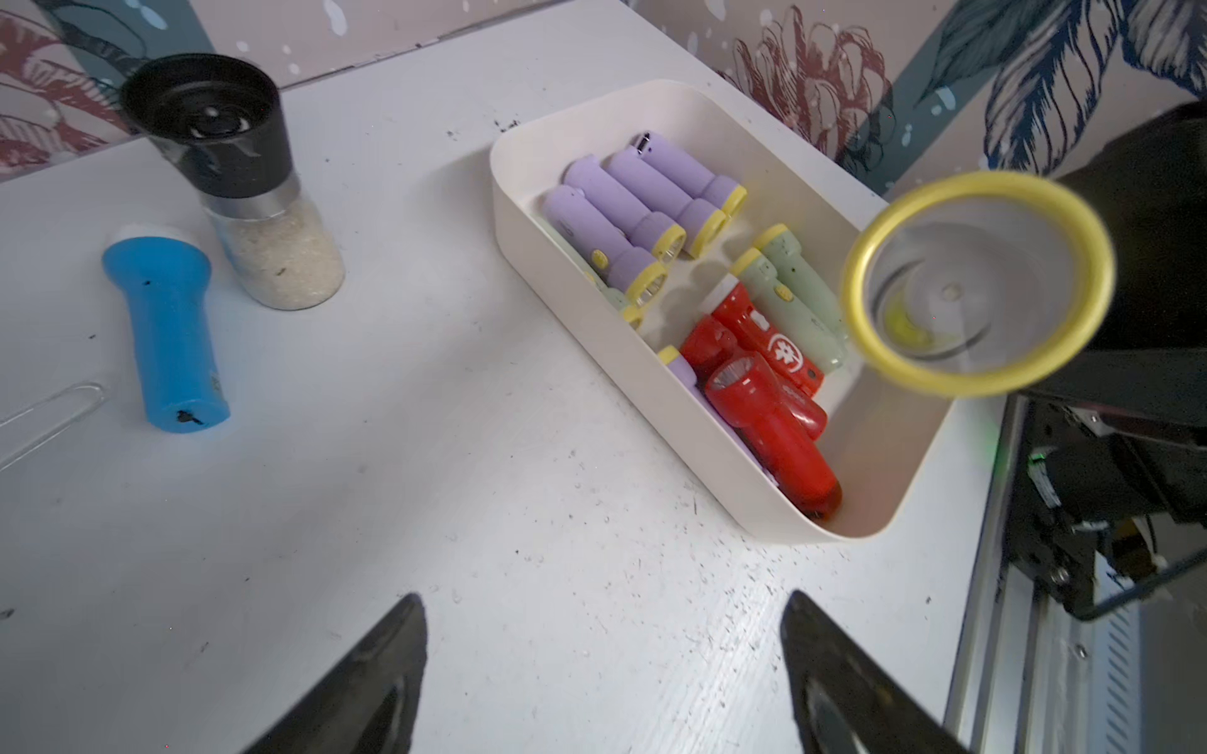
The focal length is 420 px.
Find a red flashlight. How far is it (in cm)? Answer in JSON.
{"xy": [744, 391], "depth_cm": 28.5}
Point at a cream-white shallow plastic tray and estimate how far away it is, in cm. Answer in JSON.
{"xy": [555, 137], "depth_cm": 35.8}
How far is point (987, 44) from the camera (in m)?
0.474
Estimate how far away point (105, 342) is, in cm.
26.0
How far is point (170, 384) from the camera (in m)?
0.229
